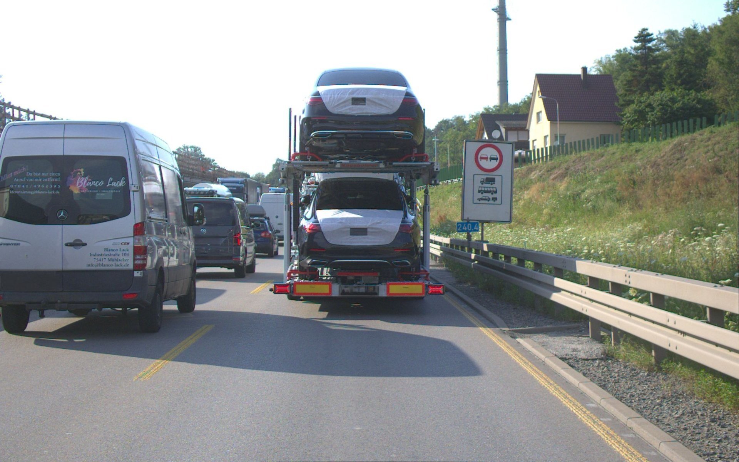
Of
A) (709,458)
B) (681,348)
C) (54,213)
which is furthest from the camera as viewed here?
(54,213)

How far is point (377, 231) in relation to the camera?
1891cm

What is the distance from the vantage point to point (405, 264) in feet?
62.2

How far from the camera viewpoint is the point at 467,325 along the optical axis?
18026 mm

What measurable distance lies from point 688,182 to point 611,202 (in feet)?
11.9

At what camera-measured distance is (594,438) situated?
8891 millimetres

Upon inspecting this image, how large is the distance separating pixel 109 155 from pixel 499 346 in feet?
16.3

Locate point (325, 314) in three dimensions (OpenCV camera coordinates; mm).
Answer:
(-631, 1333, 20028)

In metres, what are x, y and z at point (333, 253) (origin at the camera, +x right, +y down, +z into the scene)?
(-0.48, 0.39, 18.87)

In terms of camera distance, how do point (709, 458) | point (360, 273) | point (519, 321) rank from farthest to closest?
point (360, 273) → point (519, 321) → point (709, 458)

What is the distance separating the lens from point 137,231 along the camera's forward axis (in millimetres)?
15196

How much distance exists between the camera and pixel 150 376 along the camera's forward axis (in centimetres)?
1234

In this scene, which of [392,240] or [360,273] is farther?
[360,273]

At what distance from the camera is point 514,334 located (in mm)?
16770

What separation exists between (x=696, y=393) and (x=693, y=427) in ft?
4.30

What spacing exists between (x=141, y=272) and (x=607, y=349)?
537cm

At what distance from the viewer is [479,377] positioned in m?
12.2

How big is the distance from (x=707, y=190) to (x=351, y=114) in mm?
42190

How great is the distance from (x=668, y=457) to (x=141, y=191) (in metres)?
8.41

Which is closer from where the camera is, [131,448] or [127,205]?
[131,448]

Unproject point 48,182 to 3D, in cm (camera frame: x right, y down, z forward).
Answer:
(-365, -50, 1511)

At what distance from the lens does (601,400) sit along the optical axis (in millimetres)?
10583
